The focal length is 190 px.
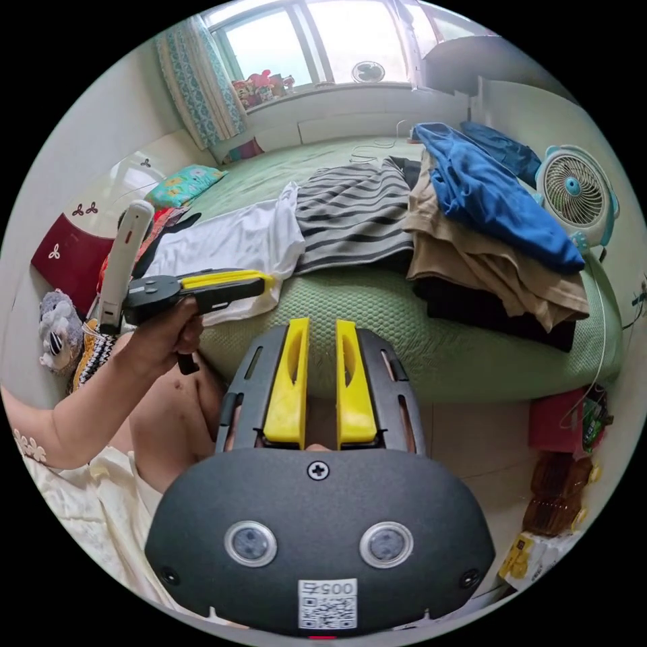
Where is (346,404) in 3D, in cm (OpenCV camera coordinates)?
(0.8, 3.0, 6.9)

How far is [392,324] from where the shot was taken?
0.631 ft

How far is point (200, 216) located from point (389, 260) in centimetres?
71.0

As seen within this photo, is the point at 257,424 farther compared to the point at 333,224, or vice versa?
the point at 333,224

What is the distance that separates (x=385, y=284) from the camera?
208mm

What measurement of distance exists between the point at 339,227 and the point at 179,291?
0.214 meters

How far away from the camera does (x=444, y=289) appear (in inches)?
6.49

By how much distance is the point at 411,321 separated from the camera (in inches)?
7.44

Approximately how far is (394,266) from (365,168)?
0.312 metres

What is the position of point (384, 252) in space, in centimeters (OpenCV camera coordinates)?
(6.6, -8.3, 19.6)

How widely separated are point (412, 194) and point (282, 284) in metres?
0.195

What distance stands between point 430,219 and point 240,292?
0.195 m

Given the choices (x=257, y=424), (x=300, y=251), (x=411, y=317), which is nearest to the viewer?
(x=257, y=424)

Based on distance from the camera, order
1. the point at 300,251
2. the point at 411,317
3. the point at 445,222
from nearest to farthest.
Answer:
the point at 445,222
the point at 411,317
the point at 300,251

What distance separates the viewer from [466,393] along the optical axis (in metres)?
0.187

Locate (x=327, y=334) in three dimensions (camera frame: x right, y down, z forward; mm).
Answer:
(3, 9, 210)

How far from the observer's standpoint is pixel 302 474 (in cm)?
4.3

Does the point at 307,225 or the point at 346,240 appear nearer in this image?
the point at 346,240

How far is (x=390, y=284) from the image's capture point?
0.679ft

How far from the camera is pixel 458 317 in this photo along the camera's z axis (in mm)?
166

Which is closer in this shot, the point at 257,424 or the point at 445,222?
the point at 257,424

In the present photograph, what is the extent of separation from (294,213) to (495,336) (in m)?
0.324

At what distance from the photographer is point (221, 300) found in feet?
0.538
